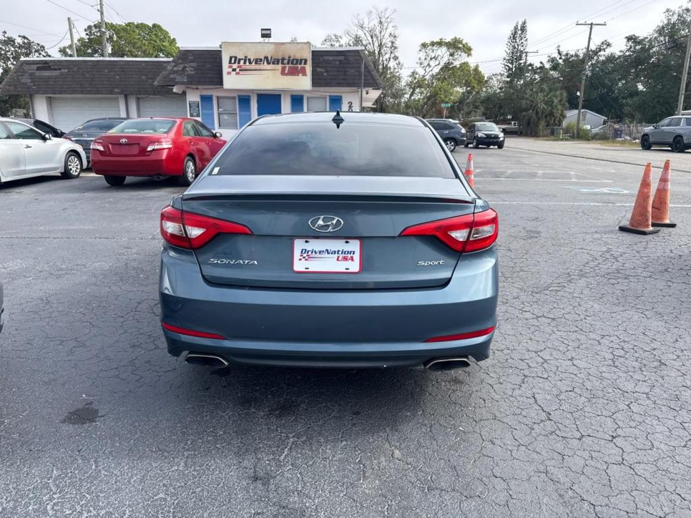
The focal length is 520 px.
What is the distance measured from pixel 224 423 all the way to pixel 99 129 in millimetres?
15138

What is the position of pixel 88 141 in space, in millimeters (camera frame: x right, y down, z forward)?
(-7315, -3334, 14656)

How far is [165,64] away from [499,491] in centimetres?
2625

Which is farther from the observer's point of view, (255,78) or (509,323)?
(255,78)

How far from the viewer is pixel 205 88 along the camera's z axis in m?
21.2

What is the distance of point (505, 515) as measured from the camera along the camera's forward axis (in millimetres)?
2078

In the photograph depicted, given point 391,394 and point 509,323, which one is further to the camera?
point 509,323

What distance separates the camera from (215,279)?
248 cm

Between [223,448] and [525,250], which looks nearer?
[223,448]

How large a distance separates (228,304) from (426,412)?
1240mm

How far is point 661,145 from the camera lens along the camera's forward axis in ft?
88.4

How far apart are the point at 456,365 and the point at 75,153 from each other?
502 inches

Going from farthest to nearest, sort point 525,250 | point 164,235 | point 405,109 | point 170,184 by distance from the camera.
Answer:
point 405,109
point 170,184
point 525,250
point 164,235

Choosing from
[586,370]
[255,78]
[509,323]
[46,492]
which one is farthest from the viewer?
[255,78]

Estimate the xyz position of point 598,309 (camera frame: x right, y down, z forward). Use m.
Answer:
(2.12, 0.42, 4.32)

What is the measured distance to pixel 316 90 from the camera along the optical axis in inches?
837

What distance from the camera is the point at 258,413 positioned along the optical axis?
2.79 metres

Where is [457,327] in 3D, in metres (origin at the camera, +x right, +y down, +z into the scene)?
(0.54, 0.33, 2.47)

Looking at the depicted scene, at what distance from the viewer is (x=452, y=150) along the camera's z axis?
25.8 m

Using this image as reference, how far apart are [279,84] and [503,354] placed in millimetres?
18900

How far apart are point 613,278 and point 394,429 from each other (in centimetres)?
347

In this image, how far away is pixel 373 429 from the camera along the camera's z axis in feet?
8.75

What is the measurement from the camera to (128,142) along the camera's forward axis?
1017 cm
